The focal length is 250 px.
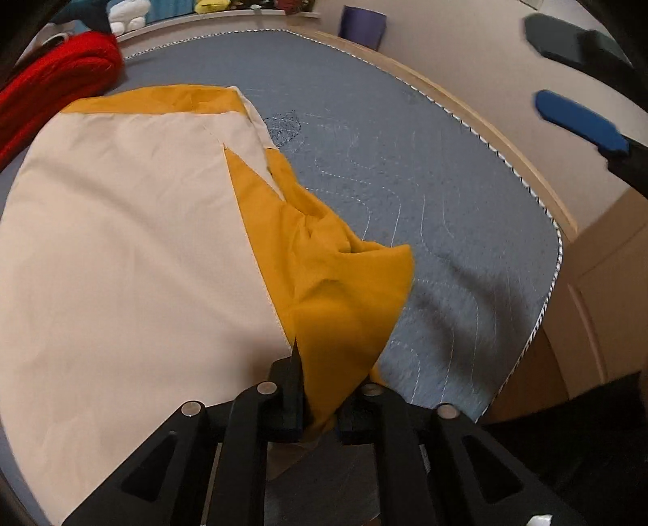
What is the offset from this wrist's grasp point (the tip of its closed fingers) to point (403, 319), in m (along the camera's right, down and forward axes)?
(0.076, 0.009, 0.093)

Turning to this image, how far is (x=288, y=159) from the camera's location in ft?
0.980

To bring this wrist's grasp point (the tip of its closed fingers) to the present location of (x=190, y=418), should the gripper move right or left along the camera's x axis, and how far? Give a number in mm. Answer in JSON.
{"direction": "left", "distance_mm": 39}

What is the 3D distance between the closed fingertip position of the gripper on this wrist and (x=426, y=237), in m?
0.207

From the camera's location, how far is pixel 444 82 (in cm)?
55.3

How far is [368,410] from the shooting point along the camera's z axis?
0.229 ft

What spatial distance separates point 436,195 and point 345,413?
33.5 centimetres

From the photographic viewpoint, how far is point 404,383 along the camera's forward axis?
19.4cm

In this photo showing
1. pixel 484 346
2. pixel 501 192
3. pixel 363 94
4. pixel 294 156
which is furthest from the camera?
pixel 363 94

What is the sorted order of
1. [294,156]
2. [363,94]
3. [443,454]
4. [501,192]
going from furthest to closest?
[363,94] > [501,192] > [294,156] > [443,454]

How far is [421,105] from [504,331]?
56.7 cm

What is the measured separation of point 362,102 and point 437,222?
1.073 feet

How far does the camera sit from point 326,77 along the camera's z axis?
0.481 metres

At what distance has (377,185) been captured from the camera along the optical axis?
30.2 centimetres

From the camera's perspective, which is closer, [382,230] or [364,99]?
[382,230]

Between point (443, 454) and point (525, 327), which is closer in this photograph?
point (443, 454)

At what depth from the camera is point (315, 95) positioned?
1.350ft

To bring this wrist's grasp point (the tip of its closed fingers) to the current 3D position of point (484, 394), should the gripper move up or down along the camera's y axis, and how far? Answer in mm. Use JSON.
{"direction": "down", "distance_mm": 94}

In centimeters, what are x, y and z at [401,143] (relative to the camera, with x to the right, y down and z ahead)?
(13.4, -21.9, 36.8)

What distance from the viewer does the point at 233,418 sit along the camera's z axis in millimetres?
61

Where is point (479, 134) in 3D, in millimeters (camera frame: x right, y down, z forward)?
(448, -395, 526)

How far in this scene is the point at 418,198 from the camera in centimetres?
30.7

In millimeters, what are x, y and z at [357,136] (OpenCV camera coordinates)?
(56, -219, 354)

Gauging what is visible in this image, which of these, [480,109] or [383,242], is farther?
[480,109]

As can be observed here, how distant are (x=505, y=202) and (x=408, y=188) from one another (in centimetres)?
23.9

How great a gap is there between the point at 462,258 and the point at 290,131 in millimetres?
301
